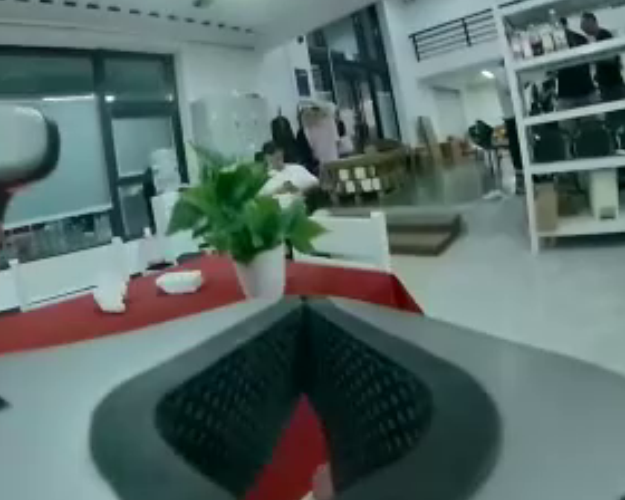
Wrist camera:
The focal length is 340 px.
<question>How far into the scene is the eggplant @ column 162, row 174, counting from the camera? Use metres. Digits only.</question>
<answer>not visible</answer>
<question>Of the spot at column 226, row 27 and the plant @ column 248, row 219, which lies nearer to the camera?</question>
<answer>plant @ column 248, row 219</answer>
